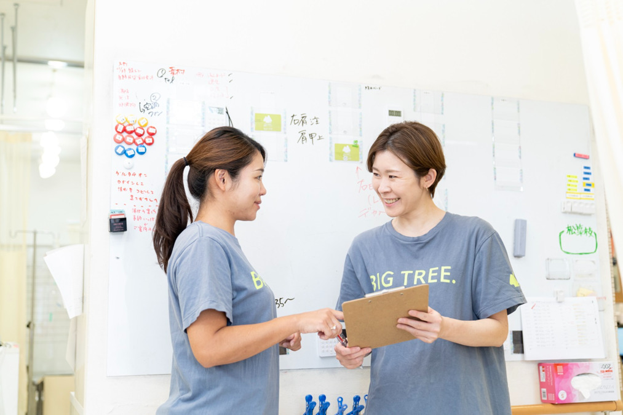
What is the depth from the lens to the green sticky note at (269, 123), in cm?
207.8
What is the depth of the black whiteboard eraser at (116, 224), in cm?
184.7
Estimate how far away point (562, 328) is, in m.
2.309
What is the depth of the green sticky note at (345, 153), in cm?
216.2
